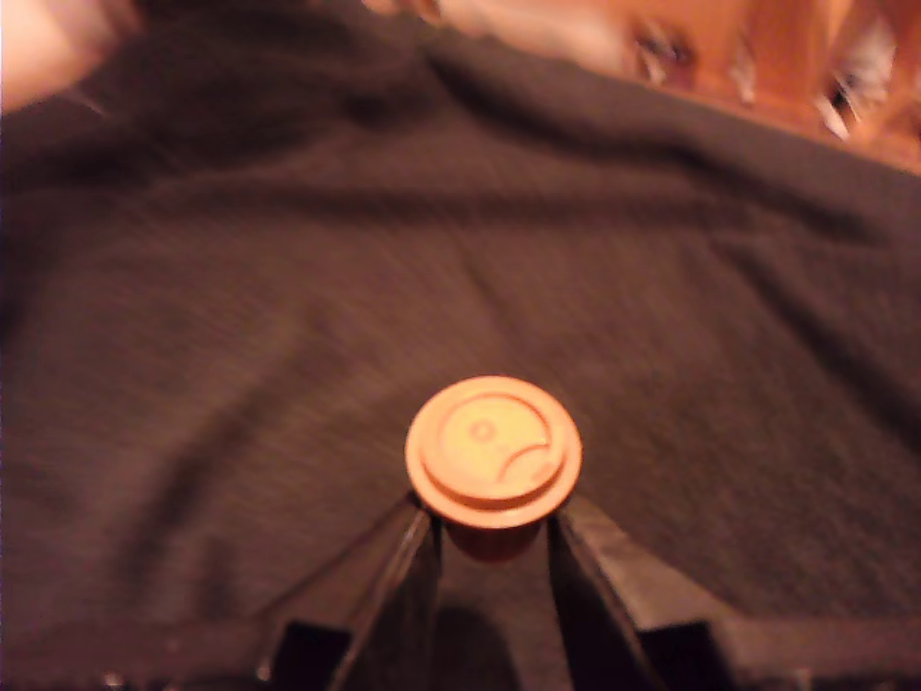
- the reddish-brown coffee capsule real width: 3 cm
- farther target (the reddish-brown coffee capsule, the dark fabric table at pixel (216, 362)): the dark fabric table
